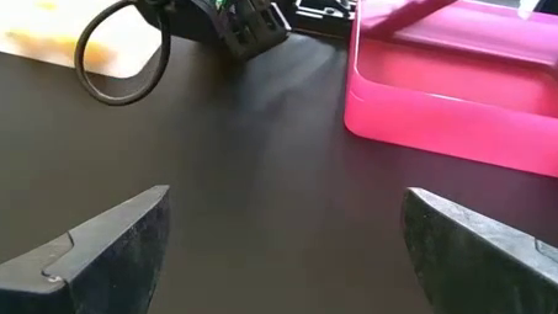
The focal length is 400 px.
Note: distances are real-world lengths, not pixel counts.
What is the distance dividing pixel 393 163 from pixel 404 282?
0.365 feet

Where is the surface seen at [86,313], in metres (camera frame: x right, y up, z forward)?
(-0.032, -0.026, 0.064)

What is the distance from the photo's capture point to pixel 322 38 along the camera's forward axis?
0.482 m

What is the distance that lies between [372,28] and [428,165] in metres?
0.195

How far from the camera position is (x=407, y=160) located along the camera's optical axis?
0.362 m

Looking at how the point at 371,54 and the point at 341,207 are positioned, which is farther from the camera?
the point at 371,54

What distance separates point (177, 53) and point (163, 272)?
0.842ft

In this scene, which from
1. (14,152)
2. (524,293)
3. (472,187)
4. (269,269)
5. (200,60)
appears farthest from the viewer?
(200,60)

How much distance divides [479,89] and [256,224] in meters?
0.307

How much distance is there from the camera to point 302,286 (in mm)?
269

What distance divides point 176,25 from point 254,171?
13.4 centimetres

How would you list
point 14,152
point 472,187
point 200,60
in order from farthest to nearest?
point 200,60 → point 472,187 → point 14,152

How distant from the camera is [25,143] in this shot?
1.035 feet

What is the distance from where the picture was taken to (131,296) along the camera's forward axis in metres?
0.081

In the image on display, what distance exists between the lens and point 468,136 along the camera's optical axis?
34.5cm

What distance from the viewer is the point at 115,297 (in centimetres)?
7.4

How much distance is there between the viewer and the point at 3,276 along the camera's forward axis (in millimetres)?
58

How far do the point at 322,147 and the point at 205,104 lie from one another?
0.118 metres

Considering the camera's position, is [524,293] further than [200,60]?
No

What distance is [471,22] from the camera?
46.5cm

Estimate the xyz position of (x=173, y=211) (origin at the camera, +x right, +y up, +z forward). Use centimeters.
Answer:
(-7.9, -4.0, 29.3)

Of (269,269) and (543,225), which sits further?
(543,225)

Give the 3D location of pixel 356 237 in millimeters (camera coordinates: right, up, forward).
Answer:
(56, -59, 301)
